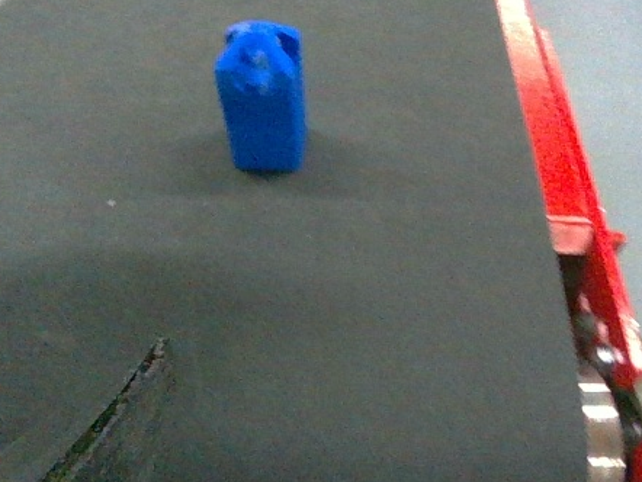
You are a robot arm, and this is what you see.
From the jaws, how far left or right is the dark belt at 323,295, in centimetres? left 3.2 cm
How far ahead of the fingertips is the dark belt at 323,295, measured along the gripper's pointing direction, in centimetres? approx. 20.0 cm
